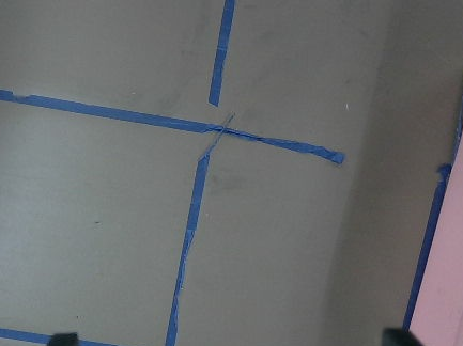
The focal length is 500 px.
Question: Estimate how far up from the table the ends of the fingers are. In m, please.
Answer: about 0.326 metres

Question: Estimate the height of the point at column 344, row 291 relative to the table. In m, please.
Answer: about 0.000 metres

